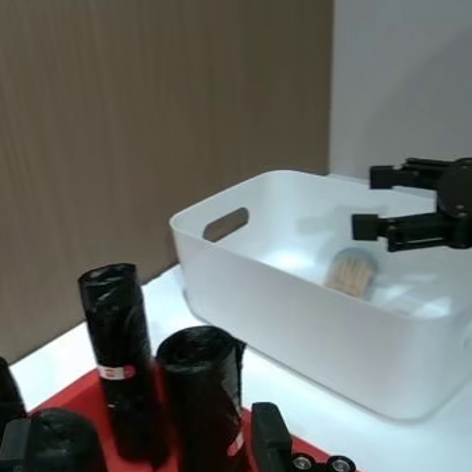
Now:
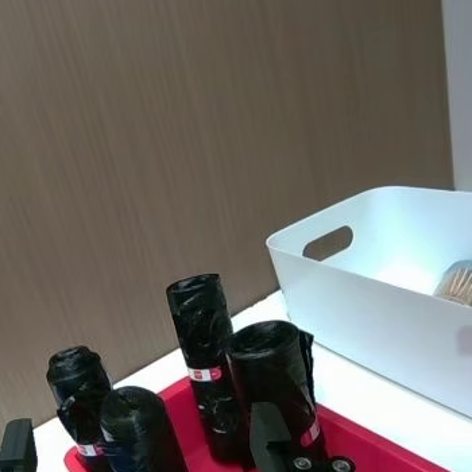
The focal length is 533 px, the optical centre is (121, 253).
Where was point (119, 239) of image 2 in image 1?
[13, 213]
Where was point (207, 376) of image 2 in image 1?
[119, 375]
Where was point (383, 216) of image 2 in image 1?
[277, 199]
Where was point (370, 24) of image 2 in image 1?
[273, 2]
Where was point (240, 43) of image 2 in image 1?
[152, 5]
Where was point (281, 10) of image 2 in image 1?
out of view
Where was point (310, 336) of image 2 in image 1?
[242, 344]
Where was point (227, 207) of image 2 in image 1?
[127, 180]
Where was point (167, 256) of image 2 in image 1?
[64, 232]
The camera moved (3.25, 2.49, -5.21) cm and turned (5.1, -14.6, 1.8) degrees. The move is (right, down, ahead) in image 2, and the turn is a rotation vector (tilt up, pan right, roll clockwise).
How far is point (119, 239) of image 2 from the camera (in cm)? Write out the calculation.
Same point in image 1: (13, 213)
Lens distortion: small
Without the rotation = (13, 213) rotated by (-5.1, 14.6, -1.8) degrees = (150, 262)
Shift in x = 150 - 119 = 31 px
Pixels from centre = 150 - 121 = 29 px
Depth = (focal length × move right - pixels from centre × move ahead) / shift = (533 × 3.25 - 29 × (-5.21)) / 31 = (1732.25 - (-151.09)) / 31 = 1883.34 / 31 = 60.8 cm
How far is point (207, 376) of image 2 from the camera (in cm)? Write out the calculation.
Same point in image 1: (119, 375)
Lens distortion: small
Without the rotation = (119, 375) rotated by (-5.1, 14.6, -1.8) degrees = (264, 429)
Shift in x = 264 - 207 = 57 px
Pixels from centre = 264 - 121 = 143 px
Depth = (focal length × move right - pixels from centre × move ahead) / shift = (533 × 3.25 - 143 × (-5.21)) / 57 = (1732.25 - (-745.03)) / 57 = 2477.28 / 57 = 43.5 cm
